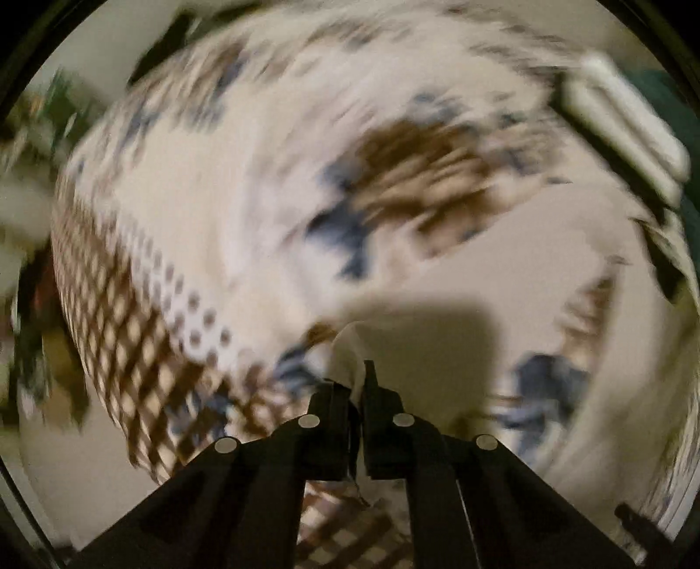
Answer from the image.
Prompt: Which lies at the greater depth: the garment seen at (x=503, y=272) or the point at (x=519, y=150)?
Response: The point at (x=519, y=150) is further away.

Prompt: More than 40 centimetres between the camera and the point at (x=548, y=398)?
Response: no

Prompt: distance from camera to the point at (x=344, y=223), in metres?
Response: Roughly 0.178 metres.

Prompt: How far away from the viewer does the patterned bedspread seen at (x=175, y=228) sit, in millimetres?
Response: Around 176 millimetres.

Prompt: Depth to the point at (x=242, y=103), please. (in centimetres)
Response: Roughly 21.5 centimetres from the viewpoint.

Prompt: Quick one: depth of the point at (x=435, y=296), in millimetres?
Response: The point at (x=435, y=296) sits about 166 millimetres away.

